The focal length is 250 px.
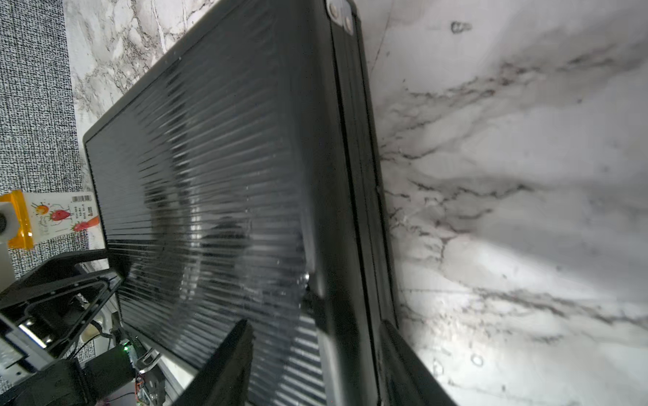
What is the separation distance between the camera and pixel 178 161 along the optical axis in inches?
5.80

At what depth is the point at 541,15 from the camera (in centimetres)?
10.0

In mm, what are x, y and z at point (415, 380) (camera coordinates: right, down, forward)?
(24, 44, 67)

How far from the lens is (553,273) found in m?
0.109

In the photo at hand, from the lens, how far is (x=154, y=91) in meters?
0.150

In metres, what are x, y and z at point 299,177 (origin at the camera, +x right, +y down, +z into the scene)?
(-0.010, -0.009, 0.094)

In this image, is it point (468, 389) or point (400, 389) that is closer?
point (400, 389)

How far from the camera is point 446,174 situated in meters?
0.127

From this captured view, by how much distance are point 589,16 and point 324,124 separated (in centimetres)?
10.6

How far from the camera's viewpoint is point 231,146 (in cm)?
11.7

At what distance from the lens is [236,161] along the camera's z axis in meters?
0.116

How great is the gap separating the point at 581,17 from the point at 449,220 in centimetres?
8.7

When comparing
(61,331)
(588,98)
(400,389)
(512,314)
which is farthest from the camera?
(61,331)

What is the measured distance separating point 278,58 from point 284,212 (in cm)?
5.6

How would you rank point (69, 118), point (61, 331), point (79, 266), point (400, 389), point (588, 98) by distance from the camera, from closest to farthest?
1. point (400, 389)
2. point (588, 98)
3. point (61, 331)
4. point (79, 266)
5. point (69, 118)

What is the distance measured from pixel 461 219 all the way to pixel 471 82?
0.200 feet

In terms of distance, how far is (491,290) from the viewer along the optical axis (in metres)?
0.123

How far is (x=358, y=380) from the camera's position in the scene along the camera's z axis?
97 mm

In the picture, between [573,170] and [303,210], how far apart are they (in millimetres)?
110

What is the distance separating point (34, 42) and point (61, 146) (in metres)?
0.179

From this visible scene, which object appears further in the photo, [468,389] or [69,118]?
[69,118]

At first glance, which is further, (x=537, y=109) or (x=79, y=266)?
(x=79, y=266)

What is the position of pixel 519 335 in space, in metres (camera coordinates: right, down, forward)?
(0.092, 0.058, 0.119)
